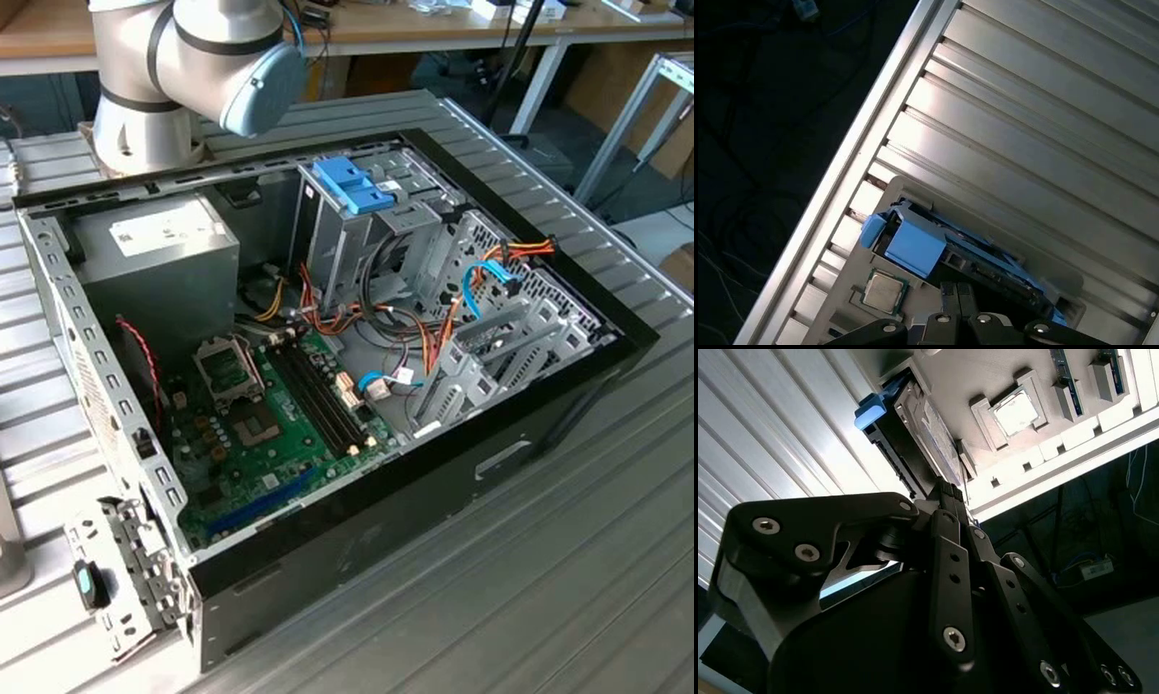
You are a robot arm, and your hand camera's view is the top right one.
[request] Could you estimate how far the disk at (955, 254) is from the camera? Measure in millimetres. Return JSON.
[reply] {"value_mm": 176}
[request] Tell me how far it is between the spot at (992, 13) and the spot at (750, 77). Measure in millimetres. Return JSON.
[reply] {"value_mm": 1085}
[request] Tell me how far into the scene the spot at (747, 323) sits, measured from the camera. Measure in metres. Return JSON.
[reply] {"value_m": 0.331}
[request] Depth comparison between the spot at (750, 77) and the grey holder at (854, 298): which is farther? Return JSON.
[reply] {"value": "spot at (750, 77)"}
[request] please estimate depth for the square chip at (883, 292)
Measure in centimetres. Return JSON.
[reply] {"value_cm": 31.1}
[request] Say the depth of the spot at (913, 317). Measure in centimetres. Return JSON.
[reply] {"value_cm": 32.3}
